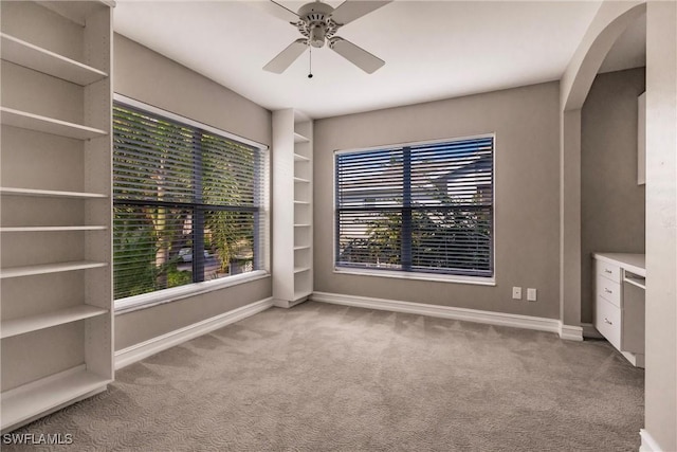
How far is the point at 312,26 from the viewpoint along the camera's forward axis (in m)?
2.04

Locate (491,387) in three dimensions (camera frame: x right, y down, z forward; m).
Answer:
(1.06, 1.12, 2.35)

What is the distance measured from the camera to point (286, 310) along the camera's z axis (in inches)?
169

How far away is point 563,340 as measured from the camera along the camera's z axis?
10.8 ft

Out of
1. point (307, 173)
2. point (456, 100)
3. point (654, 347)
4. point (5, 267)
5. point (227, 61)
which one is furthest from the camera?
point (307, 173)

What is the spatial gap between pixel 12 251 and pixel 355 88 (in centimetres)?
318

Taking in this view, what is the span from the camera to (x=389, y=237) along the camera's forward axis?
447 centimetres

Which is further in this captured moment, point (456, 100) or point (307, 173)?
point (307, 173)

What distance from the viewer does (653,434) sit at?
1.58 meters

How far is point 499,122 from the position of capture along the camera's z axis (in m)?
3.76

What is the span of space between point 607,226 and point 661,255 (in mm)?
2191

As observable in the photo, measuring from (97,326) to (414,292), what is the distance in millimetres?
3205

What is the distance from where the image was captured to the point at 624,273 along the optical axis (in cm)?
268

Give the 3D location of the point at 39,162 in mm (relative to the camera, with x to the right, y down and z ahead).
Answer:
(-1882, -400, 2141)

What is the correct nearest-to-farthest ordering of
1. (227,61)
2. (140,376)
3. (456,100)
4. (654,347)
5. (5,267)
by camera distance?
(654,347)
(5,267)
(140,376)
(227,61)
(456,100)

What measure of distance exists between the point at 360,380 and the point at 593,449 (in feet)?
4.45

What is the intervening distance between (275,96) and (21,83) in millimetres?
2344

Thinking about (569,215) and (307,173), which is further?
(307,173)

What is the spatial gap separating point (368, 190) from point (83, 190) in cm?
313

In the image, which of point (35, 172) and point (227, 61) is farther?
point (227, 61)

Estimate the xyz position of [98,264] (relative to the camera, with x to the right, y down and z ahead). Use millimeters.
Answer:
(-1536, 244, 2180)

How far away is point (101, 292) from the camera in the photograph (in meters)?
2.27

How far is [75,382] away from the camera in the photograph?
217 cm
